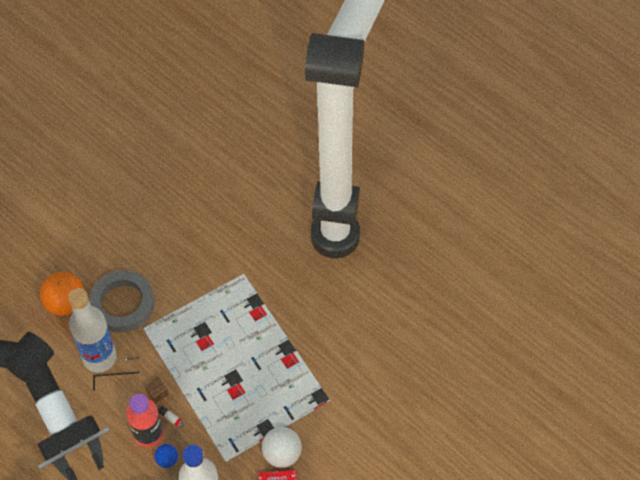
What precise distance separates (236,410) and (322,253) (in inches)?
13.46

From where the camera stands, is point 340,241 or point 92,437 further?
point 340,241

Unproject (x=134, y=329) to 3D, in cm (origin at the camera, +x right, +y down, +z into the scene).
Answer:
(-33.3, 16.1, 220.0)

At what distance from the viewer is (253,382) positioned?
2.149 m

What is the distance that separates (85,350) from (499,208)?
820mm

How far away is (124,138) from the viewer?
2413 millimetres

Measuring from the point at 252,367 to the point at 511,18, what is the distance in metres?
0.955

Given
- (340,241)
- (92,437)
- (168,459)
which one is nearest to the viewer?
(92,437)

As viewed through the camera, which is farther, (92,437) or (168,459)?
(168,459)

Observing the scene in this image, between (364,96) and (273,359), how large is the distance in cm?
60.6

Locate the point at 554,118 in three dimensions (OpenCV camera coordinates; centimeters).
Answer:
(46.7, -24.2, 243.9)

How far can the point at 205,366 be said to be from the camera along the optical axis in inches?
85.23

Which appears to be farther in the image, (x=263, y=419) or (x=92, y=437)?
(x=263, y=419)

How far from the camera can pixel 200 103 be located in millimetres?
2456

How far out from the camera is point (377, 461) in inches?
81.76

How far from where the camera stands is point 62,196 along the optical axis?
234.4 cm

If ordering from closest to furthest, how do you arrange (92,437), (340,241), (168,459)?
(92,437), (168,459), (340,241)

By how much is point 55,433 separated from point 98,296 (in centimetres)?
38.6

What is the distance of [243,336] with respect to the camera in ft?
7.200

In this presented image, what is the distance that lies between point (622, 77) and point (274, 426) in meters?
1.026

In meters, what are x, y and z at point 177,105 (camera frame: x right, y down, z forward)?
(-0.286, -0.269, 2.454)

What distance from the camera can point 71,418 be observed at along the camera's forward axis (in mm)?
1888

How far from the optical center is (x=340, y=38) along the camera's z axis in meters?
1.746
